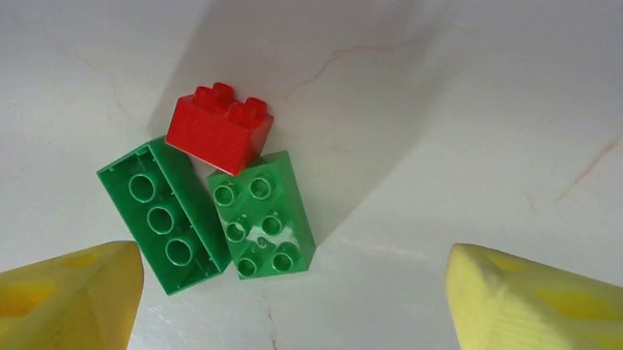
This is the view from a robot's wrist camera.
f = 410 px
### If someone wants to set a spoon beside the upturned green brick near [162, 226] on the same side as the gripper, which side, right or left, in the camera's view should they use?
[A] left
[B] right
B

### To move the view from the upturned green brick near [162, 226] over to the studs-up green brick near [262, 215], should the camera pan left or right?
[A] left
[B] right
B

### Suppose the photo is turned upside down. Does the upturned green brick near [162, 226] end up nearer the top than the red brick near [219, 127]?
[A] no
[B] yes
B

